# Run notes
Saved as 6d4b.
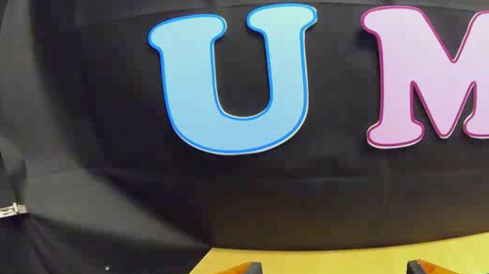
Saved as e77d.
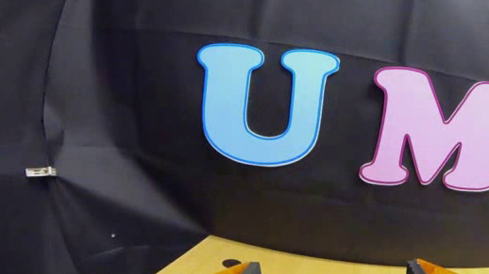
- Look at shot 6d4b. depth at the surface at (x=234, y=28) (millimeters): 575
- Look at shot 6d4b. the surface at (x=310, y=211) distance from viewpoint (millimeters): 657
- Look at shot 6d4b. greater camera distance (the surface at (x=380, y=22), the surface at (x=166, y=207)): surface at (x=166, y=207)
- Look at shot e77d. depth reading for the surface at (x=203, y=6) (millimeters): 703
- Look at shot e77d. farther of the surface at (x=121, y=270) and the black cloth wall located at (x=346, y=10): surface at (x=121, y=270)
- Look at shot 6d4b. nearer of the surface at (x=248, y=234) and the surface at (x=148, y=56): surface at (x=148, y=56)
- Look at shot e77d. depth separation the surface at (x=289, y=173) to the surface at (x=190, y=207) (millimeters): 175
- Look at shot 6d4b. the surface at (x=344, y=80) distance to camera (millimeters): 546
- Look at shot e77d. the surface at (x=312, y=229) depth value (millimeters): 764
